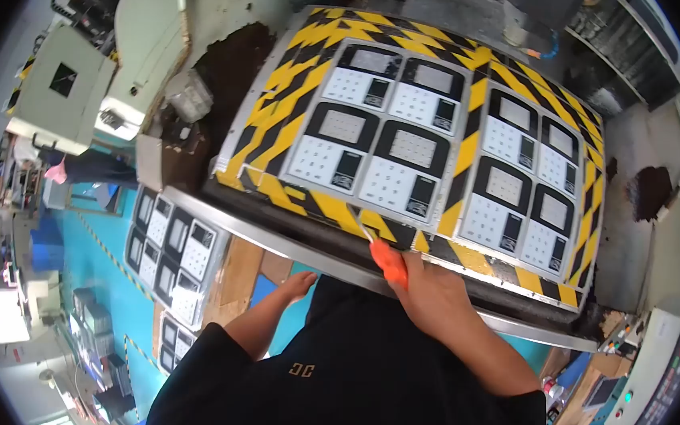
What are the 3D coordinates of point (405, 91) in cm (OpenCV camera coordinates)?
(14.4, -26.7, 48.7)

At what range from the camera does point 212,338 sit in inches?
10.97

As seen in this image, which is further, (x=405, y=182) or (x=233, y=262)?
(x=233, y=262)

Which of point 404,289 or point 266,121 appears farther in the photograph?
point 266,121

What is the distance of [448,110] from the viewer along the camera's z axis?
469 millimetres

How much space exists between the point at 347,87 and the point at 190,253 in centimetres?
57.0

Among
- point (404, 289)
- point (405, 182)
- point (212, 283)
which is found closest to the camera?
point (404, 289)

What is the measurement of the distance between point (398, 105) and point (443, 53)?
0.208 m

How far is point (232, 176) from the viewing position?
1.707 feet

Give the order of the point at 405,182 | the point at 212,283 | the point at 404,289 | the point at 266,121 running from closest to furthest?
the point at 404,289
the point at 405,182
the point at 266,121
the point at 212,283

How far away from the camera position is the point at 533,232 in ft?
1.346

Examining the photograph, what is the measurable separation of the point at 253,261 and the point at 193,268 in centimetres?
20.0

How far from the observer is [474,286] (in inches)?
17.20

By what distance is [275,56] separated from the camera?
0.541m

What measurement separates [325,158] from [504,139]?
39.9cm

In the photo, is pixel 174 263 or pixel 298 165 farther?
pixel 174 263

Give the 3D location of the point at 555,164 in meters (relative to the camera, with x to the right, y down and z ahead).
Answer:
(0.507, -0.113, 0.409)

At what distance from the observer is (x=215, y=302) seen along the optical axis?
23.62 inches

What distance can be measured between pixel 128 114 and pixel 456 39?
129.9 cm

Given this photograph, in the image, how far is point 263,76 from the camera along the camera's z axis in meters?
0.539

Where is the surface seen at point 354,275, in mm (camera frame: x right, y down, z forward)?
(24, 107, 409)

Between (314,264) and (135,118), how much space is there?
105.7cm

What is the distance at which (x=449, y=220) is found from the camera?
0.448 metres
